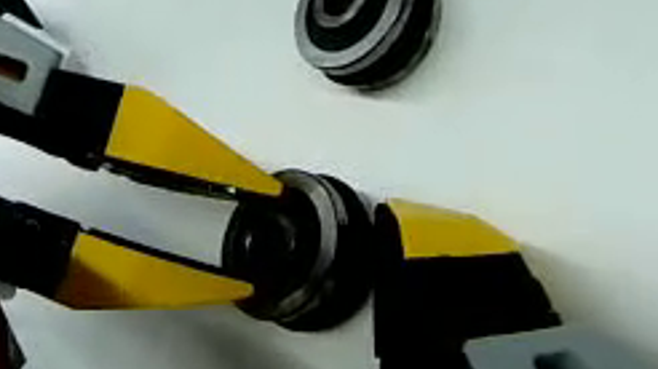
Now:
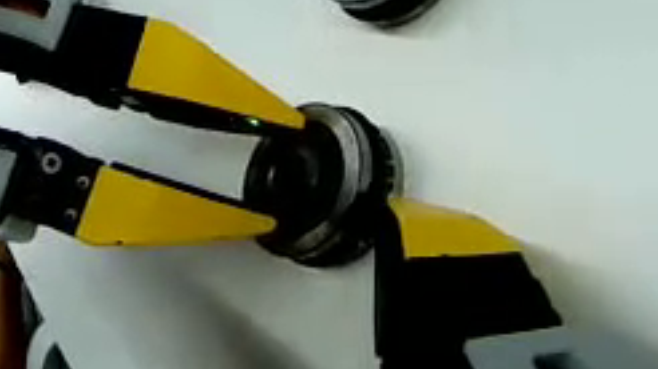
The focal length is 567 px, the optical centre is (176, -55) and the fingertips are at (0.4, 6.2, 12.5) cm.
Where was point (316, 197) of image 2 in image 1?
[293, 262]
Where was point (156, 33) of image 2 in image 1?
[134, 100]
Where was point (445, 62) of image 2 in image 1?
[427, 119]
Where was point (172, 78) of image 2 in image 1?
[150, 147]
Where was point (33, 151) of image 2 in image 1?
[13, 214]
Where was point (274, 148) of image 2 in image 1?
[251, 214]
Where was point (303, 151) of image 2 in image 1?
[280, 217]
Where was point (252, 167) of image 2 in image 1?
[230, 233]
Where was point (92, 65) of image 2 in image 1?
[70, 131]
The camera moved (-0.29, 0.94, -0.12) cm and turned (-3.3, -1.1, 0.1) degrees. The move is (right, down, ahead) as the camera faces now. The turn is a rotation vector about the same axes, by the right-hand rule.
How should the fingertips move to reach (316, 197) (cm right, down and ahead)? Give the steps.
Match in image 1: (293, 262)
Lens distortion: too large to triangulate
Depth by eye ~ 12.3 cm
Right of the camera ~ 3.3 cm
Down from the camera ~ 6.0 cm
From the fingertips = (right, down, depth) - fingertips = (3.3, 6.0, 12.3) - (0.4, 6.2, 12.5) = (2.9, -0.2, -0.2) cm
Between the fingers? maybe
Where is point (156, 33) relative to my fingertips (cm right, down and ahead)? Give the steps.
Match in image 1: (134, 100)
Lens distortion: too large to triangulate
Depth by eye ~ 14.4 cm
Right of the camera = (x - centre x) * depth / focal length = (156 - 176) * 14.4 / 567 = -0.5 cm
Down from the camera = (y - centre y) * depth / focal length = (33 - (-55)) * 14.4 / 567 = 2.2 cm
From the fingertips = (right, down, depth) - fingertips = (-0.5, 2.2, 14.4) - (0.4, 6.2, 12.5) = (-0.9, -4.0, 1.9) cm
Between the fingers? no
